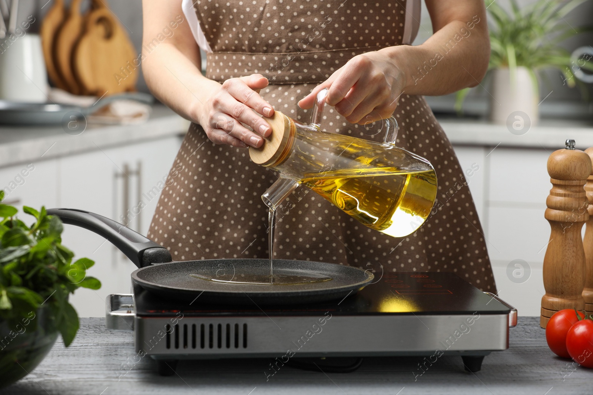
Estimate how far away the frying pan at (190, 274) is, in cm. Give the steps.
Opposite edges: (47, 212), (373, 280)
Real span ≈ 37.2 cm
Span in the image = √((373 - 47)² + (280 - 212)²) = 333 px
Focal length ≈ 1530 px
Depth = focal length · real span / span in the image = 1530 · 37.2 / 333 = 170.9 cm
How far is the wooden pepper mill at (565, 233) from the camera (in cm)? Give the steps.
Opposite edges: (570, 139), (562, 308)
Real span ≈ 19.4 cm
Span in the image = √((570 - 562)² + (308 - 139)²) = 169 px
Depth = focal length · real span / span in the image = 1530 · 19.4 / 169 = 175.6 cm
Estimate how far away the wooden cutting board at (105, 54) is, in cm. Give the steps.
Opposite edges: (100, 0), (100, 96)
Real span ≈ 26.9 cm
Span in the image = 96 - 0 = 96 px
Depth = focal length · real span / span in the image = 1530 · 26.9 / 96 = 428.7 cm
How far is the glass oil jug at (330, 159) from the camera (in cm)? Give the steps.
Opposite edges: (248, 148), (436, 188)
Real span ≈ 21.3 cm
Span in the image = √((436 - 248)² + (188 - 148)²) = 192 px
Depth = focal length · real span / span in the image = 1530 · 21.3 / 192 = 169.7 cm
